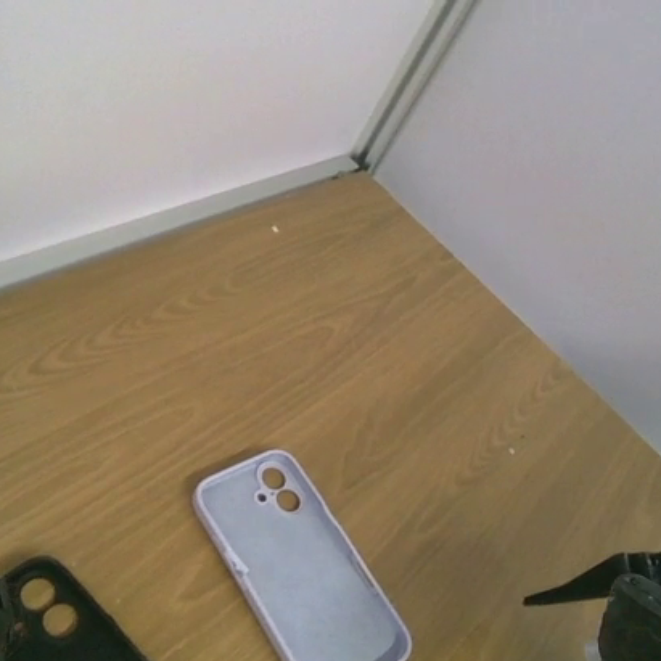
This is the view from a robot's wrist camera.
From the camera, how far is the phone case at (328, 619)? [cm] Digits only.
37.1
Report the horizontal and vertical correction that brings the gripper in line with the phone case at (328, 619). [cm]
1.8 right, then 20.9 down
